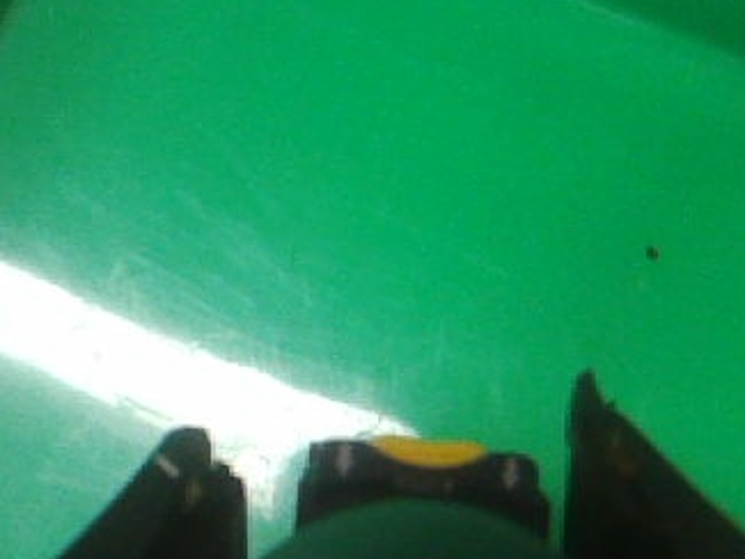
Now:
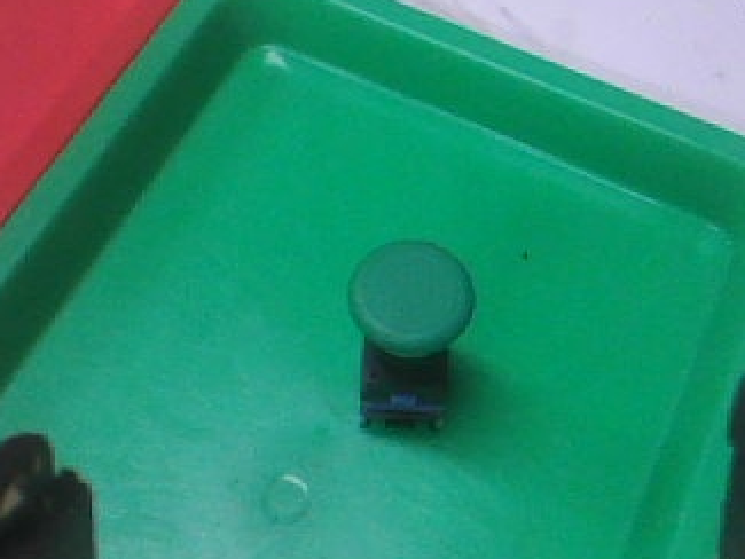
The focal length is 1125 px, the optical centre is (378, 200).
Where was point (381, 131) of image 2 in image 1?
[372, 5]
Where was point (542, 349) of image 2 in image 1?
[689, 445]
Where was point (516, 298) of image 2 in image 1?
[638, 342]
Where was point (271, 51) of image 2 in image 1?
out of view
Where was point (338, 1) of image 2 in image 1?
out of view
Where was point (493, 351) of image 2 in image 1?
hidden
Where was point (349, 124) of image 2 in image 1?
out of view
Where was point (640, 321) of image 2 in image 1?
out of view
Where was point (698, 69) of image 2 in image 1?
out of view
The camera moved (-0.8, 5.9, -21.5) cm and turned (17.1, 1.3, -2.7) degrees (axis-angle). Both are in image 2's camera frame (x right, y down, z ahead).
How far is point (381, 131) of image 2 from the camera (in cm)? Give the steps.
In image 1: (372, 5)
Lens distortion: small
With the camera's turn undone = (372, 5) rotated by (-17.1, -1.3, 2.7) degrees = (348, 343)
Shift in y = 343 - 131 = 212 px
Pixels from centre = 343 - 200 = 143 px
Depth = (focal length · move down - pixels from centre · move ahead) / shift = (1125 · 5.9 - 143 · (-21.5)) / 212 = (6637.5 - (-3074.5)) / 212 = 9712 / 212 = 45.8 cm
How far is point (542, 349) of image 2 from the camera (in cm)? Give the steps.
In image 1: (689, 445)
Lens distortion: small
With the camera's turn undone = (689, 445) rotated by (-17.1, -1.3, 2.7) degrees = (676, 847)
Shift in y = 847 - 349 = 498 px
Pixels from centre = 847 - 200 = 647 px
Depth = (focal length · move down - pixels from centre · move ahead) / shift = (1125 · 5.9 - 647 · (-21.5)) / 498 = (6637.5 - (-13910.5)) / 498 = 20548 / 498 = 41.3 cm
